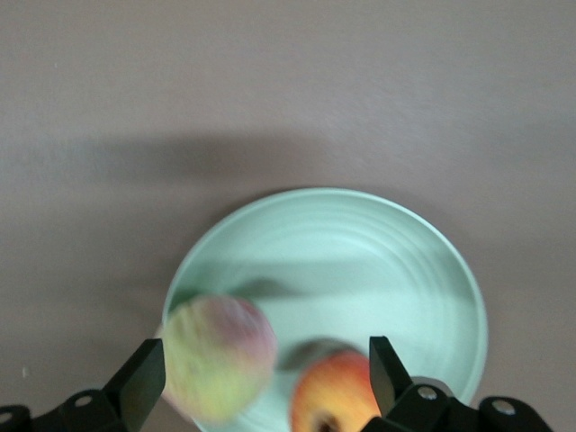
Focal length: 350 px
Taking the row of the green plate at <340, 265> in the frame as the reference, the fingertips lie below it.
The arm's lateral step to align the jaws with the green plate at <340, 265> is 4.8 cm to the right.
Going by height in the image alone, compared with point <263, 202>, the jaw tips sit lower.
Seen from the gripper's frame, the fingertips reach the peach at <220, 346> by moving 2.9 cm to the left, 1.9 cm down and 3.6 cm forward.
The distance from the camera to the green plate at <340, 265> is 24.9 cm.
